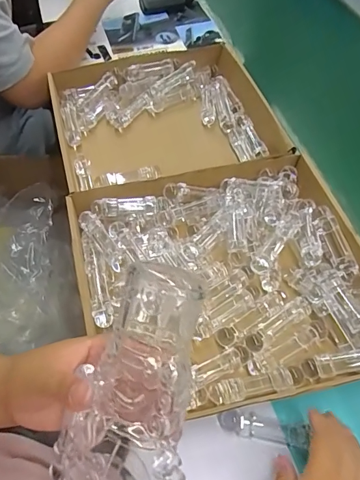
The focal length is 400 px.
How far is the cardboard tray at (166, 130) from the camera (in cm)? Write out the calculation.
Opposite edges: (58, 135), (264, 98)
Real size ≈ 32.7 cm
Size in the image = √((264 − 58)² + (135 − 98)²) = 209 px
Distance from the camera = focal length × real size / size in the image = 400 × 32.7 / 209 = 62.6 cm
